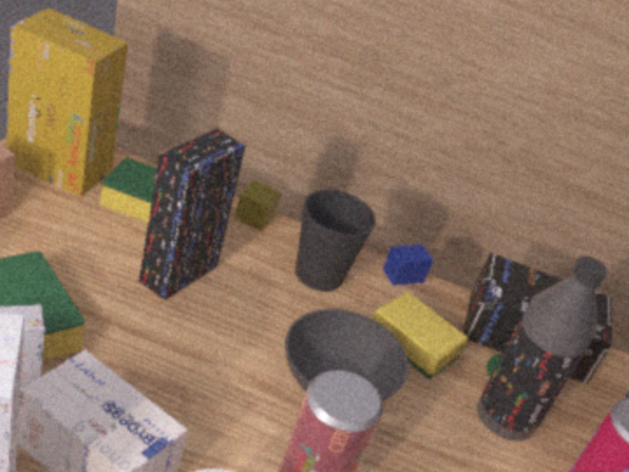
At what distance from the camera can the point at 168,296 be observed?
94.9 cm

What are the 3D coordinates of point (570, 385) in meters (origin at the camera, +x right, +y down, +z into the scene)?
(0.296, 0.173, 1.000)

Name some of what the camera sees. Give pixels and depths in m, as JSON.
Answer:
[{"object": "sponge", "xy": [421, 334], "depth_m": 0.955}, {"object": "bottle", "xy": [542, 354], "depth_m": 0.837}, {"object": "box", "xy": [63, 100], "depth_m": 0.987}, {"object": "cube", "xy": [257, 205], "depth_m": 1.067}]

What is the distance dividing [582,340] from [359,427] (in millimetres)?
251

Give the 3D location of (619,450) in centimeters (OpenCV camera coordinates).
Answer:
(27.9, 19.6, 78.7)

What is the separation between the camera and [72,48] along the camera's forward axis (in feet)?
3.142

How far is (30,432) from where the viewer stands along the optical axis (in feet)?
2.450

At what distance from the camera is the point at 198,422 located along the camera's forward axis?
0.832 m

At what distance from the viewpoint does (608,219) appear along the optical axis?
123.6cm

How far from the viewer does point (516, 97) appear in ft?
3.885

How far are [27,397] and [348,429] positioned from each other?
260mm

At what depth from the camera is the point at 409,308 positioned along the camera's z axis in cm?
98.5

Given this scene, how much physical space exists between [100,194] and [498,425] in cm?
53.0

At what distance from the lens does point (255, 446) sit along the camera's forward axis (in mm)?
825
